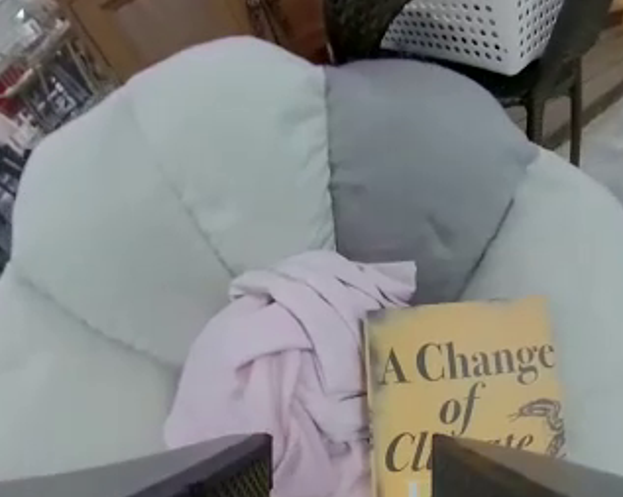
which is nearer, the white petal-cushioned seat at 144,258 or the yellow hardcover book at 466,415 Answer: yellow hardcover book
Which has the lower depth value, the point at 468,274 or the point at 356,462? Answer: point at 356,462
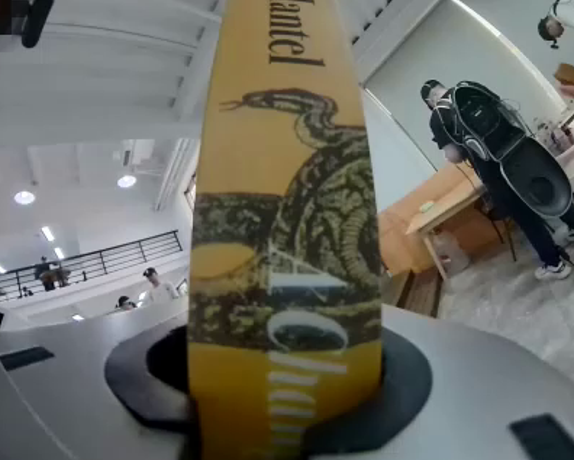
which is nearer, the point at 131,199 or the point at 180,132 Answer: point at 180,132
